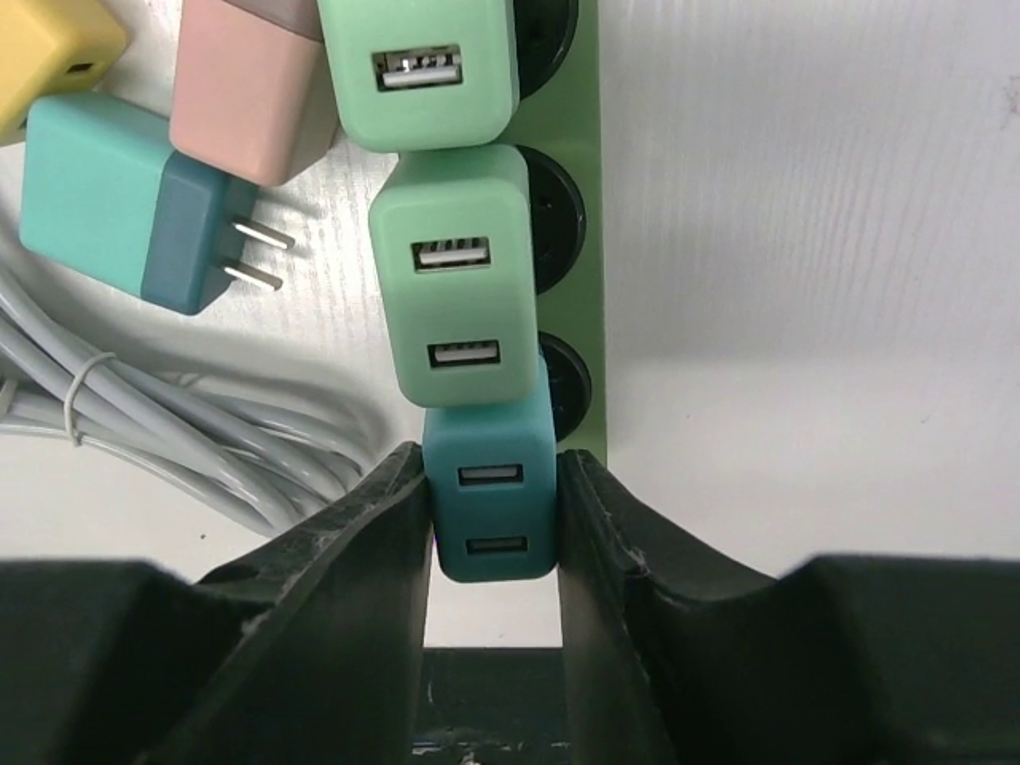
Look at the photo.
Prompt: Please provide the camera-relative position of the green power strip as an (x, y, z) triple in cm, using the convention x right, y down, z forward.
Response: [1.1, -5.6, 13.5]

